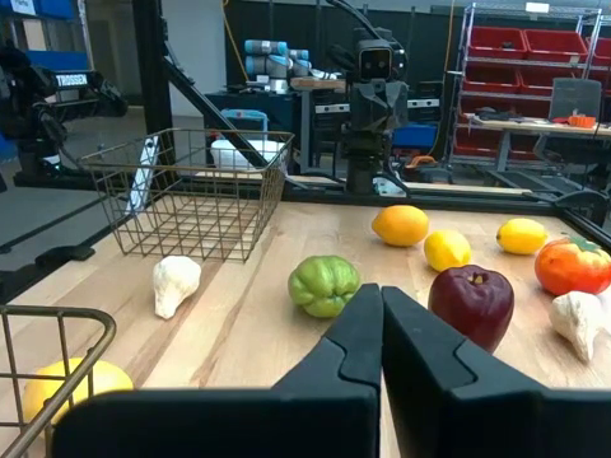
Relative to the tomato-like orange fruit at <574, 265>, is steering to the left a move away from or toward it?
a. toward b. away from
b
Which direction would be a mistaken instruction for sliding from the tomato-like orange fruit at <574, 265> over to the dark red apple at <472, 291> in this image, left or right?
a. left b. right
b
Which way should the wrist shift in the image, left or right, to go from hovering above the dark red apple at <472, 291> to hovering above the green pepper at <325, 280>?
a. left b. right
a
